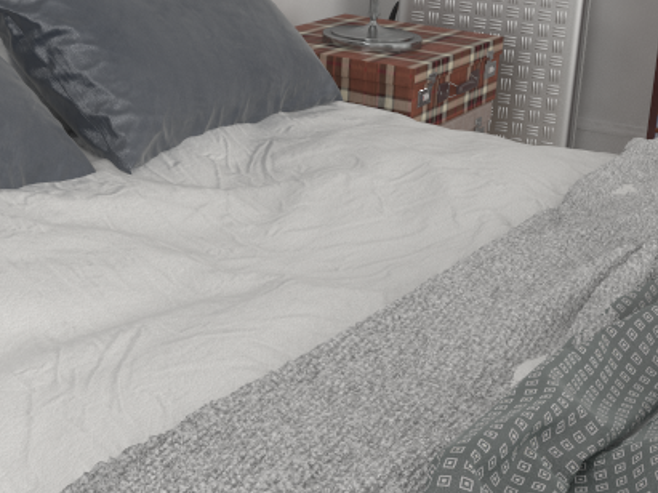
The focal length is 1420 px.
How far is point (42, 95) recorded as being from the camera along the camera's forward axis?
99.8 inches

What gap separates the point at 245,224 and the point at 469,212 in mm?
377

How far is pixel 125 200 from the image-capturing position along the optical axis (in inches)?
88.0

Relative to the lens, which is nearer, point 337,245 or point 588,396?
point 588,396

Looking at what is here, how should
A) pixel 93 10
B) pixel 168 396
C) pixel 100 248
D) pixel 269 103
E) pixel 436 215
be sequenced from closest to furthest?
pixel 168 396 → pixel 100 248 → pixel 436 215 → pixel 93 10 → pixel 269 103

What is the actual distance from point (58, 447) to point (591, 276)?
83cm

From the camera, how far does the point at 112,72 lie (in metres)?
2.49

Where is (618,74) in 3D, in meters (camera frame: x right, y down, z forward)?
(0.94, -0.56, 4.60)

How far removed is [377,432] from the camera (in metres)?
1.49

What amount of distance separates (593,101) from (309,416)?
11.0ft

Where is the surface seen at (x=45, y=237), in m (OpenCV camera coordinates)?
(-0.40, -0.01, 2.02)

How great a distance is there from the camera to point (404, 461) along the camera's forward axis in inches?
55.4

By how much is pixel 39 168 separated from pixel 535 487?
1.15m

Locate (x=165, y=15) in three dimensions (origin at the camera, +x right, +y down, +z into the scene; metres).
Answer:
(-0.31, -0.44, 2.67)

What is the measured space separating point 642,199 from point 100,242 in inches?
37.3

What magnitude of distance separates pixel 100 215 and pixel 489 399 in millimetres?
796

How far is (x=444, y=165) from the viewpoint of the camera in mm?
2551

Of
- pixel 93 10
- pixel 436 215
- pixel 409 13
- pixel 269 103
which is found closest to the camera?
pixel 436 215

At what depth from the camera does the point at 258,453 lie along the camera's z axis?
1.41m

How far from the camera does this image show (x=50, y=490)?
1.46 m

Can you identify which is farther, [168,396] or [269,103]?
[269,103]

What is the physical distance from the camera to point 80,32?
8.19 feet

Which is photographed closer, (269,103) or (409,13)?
(269,103)
